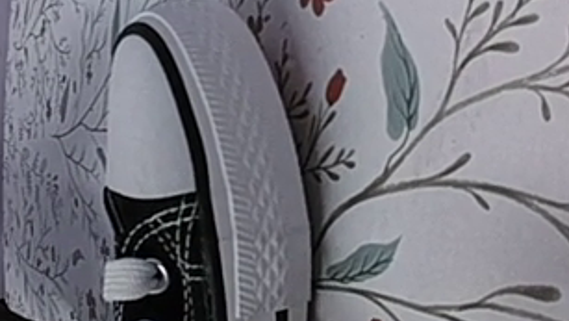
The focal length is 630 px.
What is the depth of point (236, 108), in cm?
15.6
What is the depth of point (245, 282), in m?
0.152
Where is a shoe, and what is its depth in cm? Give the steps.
Position in the image: (210, 273)
Edges: (104, 291), (306, 300)
Span in pixels = √((306 - 104)² + (300 - 291)²) = 202 px
Actual span ≈ 5.3 cm
Distance = focal length × actual span / span in pixels = 630 × 5.3 / 202 = 16.5 cm
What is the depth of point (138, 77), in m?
0.165
